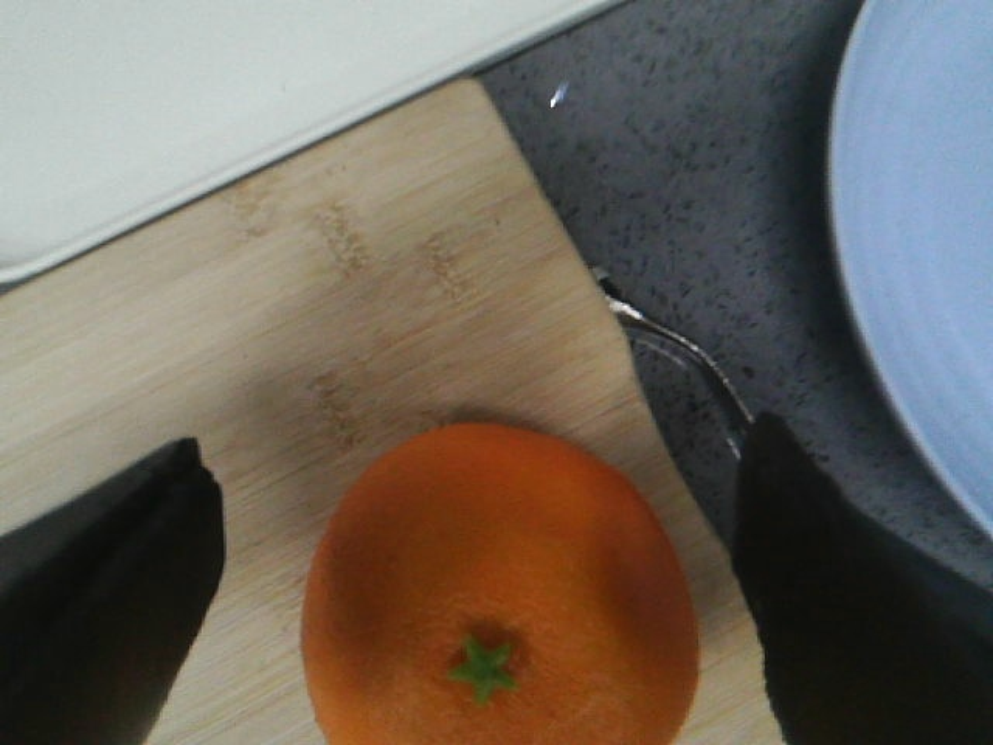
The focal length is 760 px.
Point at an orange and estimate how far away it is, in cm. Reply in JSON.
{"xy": [498, 601], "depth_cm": 12.2}
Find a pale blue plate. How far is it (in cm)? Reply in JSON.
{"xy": [911, 124], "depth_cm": 20.6}
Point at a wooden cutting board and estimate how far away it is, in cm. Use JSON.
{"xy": [388, 286], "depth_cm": 18.3}
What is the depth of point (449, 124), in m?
0.189
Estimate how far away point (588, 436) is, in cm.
18.1
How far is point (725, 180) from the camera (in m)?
0.208
